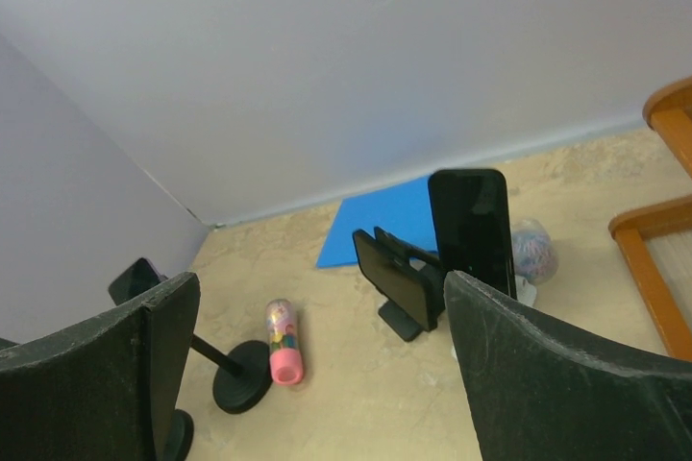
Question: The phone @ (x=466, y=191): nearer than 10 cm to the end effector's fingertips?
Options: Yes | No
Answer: No

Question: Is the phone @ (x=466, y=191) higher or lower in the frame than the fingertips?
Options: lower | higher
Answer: higher

